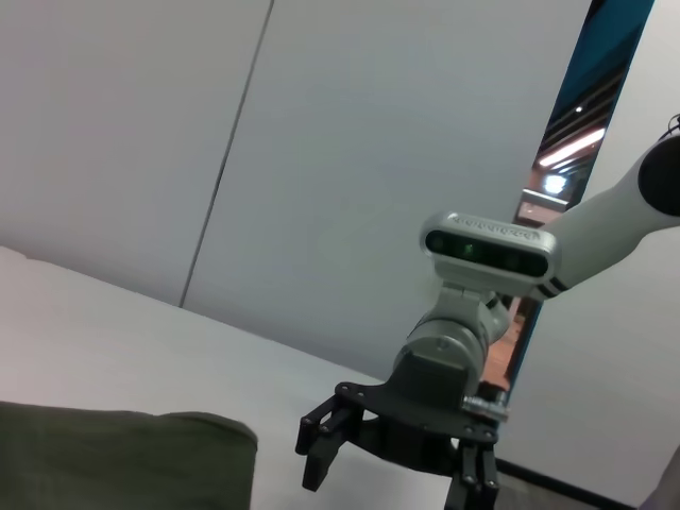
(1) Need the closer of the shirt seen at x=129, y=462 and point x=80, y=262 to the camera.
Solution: the shirt seen at x=129, y=462
